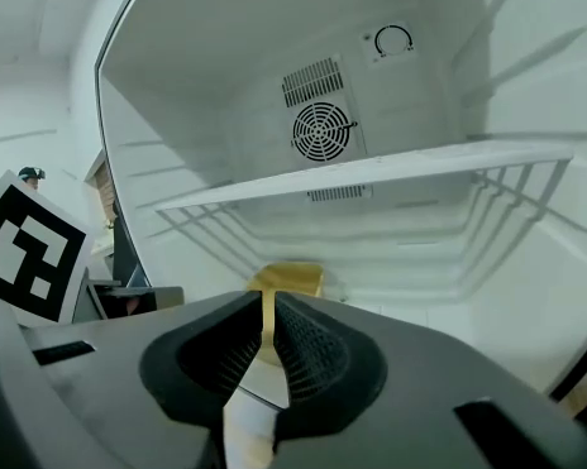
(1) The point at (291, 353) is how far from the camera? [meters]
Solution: 0.097
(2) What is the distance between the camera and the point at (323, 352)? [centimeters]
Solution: 7.5
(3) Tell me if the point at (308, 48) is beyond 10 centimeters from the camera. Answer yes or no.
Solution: yes
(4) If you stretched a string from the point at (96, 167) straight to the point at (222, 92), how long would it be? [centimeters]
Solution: 198.8
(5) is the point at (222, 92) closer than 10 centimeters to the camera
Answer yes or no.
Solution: no
